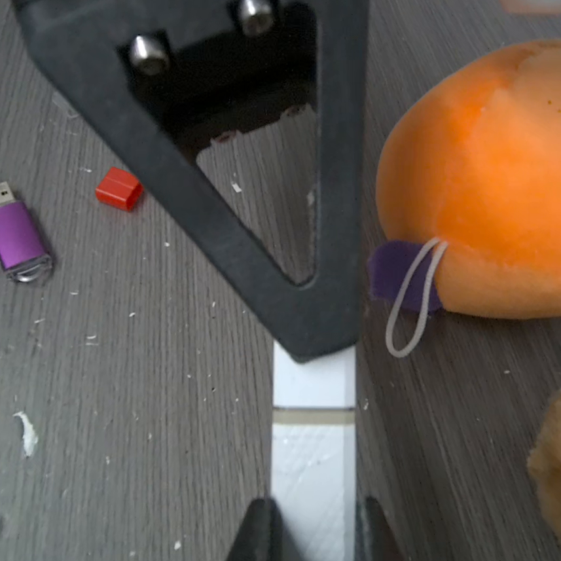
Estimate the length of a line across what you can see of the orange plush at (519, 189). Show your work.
Real size ≈ 9.5 cm
Edge pixels: (488, 54), (549, 316)
Size in pixels = √((549 - 488)² + (316 - 54)²) = 269 px
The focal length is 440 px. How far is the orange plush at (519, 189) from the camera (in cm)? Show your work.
Distance = focal length × real size / size in pixels = 440 × 9.5 / 269 = 15.5 cm
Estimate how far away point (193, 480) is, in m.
0.158
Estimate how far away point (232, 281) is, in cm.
8.9
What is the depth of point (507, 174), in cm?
14.6
